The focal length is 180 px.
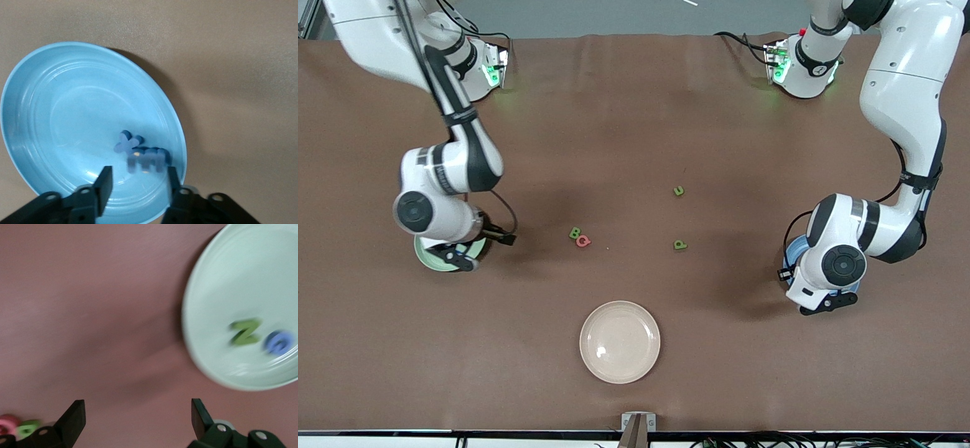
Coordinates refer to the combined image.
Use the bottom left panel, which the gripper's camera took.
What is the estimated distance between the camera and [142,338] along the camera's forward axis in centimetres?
21.2

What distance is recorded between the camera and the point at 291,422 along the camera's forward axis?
10.80 inches

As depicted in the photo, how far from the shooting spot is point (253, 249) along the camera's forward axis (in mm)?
188

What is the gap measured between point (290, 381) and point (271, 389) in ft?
0.12

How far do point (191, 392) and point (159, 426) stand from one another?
7.0 cm

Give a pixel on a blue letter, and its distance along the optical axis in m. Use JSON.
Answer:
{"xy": [278, 341], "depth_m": 0.219}

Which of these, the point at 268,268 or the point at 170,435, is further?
the point at 170,435

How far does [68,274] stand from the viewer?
18.3 cm

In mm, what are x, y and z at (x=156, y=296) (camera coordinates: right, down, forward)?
(7, -44, 197)

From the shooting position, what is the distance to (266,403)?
259 millimetres

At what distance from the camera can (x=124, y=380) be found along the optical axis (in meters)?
0.23

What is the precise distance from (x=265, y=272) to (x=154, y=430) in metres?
0.25

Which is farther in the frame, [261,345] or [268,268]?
[261,345]

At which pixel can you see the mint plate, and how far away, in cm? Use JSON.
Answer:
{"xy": [219, 293], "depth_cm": 20.0}

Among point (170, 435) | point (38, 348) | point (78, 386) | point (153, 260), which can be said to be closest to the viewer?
point (153, 260)

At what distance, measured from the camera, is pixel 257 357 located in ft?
0.75

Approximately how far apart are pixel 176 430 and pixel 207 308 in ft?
0.60

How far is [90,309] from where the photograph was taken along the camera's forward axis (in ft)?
0.64

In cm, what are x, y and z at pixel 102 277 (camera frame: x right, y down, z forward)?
(-4.9, -6.2, 18.7)
